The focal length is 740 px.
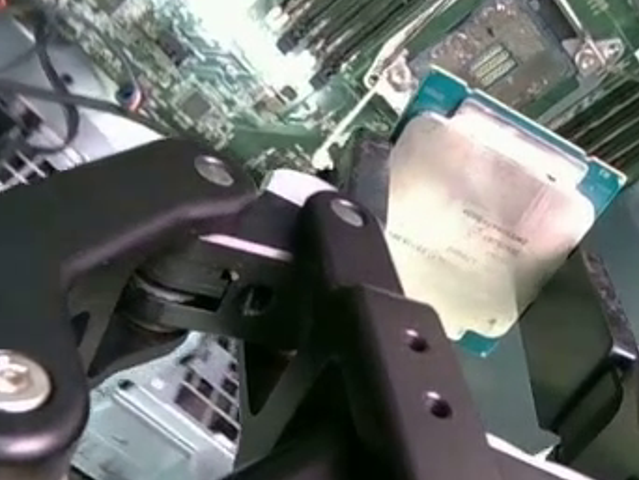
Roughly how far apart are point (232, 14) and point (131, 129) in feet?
0.287

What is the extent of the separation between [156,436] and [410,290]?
248 mm

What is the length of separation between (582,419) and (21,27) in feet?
1.050

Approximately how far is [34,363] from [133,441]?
31.9 cm

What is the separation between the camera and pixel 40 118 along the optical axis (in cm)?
40.1

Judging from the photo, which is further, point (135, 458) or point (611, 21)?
point (135, 458)

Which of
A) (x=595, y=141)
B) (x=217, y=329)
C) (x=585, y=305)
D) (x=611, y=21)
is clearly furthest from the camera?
(x=595, y=141)

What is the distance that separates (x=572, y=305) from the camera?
14.3cm

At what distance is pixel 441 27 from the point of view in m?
0.330

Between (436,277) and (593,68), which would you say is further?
(593,68)

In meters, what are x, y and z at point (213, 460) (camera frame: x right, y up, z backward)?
(-0.052, -0.110, -0.373)

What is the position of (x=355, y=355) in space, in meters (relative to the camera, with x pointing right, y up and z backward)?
(0.004, -0.014, -0.086)

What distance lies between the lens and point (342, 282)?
99 mm

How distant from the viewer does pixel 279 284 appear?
110mm

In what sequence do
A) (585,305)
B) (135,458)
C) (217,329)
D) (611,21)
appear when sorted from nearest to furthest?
(217,329) → (585,305) → (611,21) → (135,458)

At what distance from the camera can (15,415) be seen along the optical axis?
0.066m

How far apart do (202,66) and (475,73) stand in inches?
4.97

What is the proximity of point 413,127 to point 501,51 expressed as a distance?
21.0cm

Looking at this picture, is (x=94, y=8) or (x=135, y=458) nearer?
(x=94, y=8)

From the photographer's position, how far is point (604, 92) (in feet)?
1.094

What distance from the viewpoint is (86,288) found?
0.291 feet

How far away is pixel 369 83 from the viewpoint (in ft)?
1.143

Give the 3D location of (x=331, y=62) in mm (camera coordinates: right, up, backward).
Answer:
(6, 80, -343)
